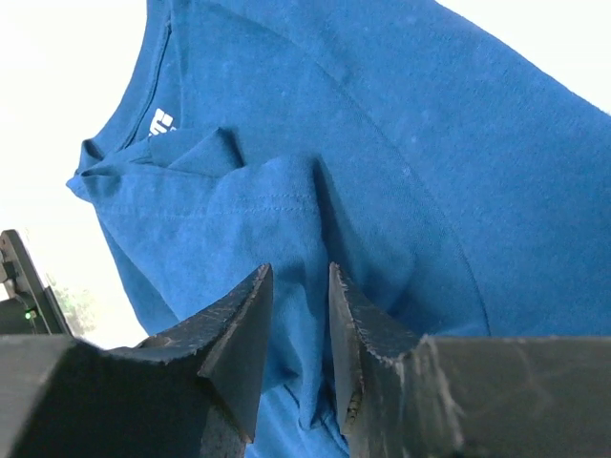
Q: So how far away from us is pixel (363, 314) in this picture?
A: Around 9.3 centimetres
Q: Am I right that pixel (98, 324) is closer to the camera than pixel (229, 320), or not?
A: No
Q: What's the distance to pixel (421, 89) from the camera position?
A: Around 13.4 centimetres
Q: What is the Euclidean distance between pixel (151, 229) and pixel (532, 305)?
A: Around 17.3 centimetres
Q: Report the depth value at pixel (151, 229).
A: Around 19.3 centimetres
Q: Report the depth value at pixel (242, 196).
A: Around 16.4 centimetres
